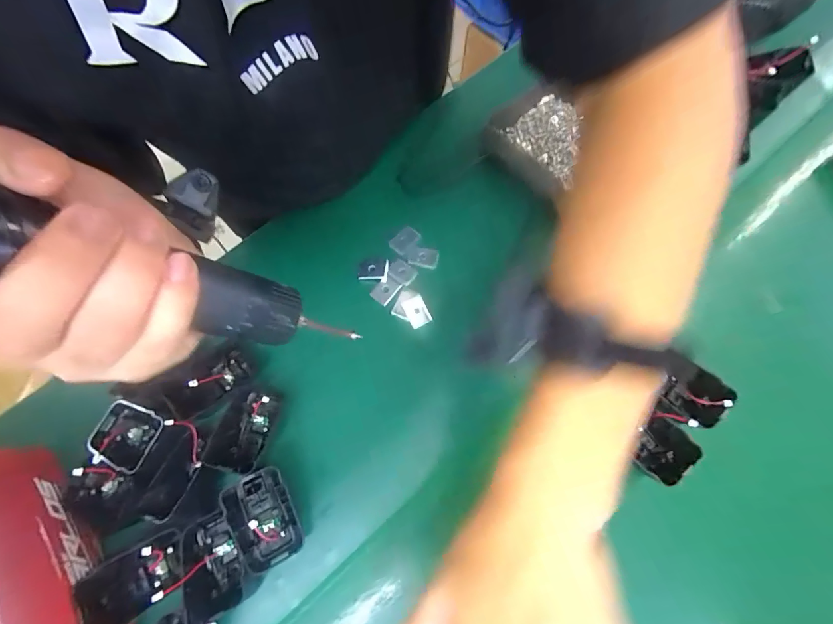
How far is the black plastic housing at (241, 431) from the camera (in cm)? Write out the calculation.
Edges: (264, 388), (223, 470)
Real span ≈ 7.7 cm
Apparent span = √((264 − 223)² + (470 − 388)²) = 92 px
Focal length ≈ 380 px
Distance from the camera = focal length × real span ÷ apparent span = 380 × 7.7 ÷ 92 = 31.8 cm
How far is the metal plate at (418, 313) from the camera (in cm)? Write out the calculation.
Edges: (409, 297), (423, 326)
Real span ≈ 3.0 cm
Apparent span = √((423 − 409)² + (326 − 297)²) = 32 px
Distance from the camera = focal length × real span ÷ apparent span = 380 × 3.0 ÷ 32 = 35.6 cm
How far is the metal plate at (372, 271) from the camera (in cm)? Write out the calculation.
Edges: (358, 269), (388, 269)
Real span ≈ 2.9 cm
Apparent span = 388 − 358 = 30 px
Distance from the camera = focal length × real span ÷ apparent span = 380 × 2.9 ÷ 30 = 36.7 cm
